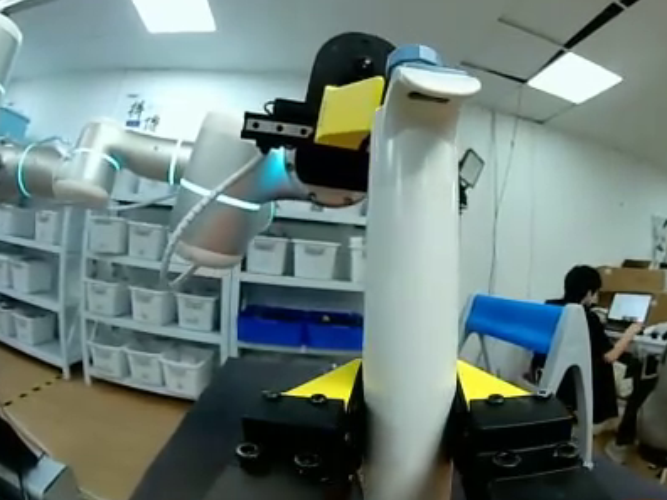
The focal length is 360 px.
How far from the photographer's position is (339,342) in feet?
7.127

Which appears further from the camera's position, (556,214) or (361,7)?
(556,214)

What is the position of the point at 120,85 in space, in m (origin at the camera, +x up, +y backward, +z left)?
(1.485, -2.691, 2.133)

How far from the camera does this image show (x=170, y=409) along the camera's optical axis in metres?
2.058

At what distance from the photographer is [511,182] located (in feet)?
9.508

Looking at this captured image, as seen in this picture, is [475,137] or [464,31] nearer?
[464,31]

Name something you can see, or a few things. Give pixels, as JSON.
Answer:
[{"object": "white pipette", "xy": [411, 298]}]

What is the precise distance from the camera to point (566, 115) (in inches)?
105.62

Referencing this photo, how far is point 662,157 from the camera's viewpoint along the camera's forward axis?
9.381ft

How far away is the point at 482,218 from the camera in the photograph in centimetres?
285.5

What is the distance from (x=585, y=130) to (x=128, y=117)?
449.6 centimetres

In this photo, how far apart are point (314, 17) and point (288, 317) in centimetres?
208.2

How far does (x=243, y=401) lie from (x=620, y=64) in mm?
2936

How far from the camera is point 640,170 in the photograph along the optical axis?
10.007 feet

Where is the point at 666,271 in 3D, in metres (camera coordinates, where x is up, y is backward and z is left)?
(-0.343, -3.005, -4.110)

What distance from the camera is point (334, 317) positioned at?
2.556 meters

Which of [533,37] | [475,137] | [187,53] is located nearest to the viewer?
[533,37]

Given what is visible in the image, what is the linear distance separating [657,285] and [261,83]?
14.909 ft
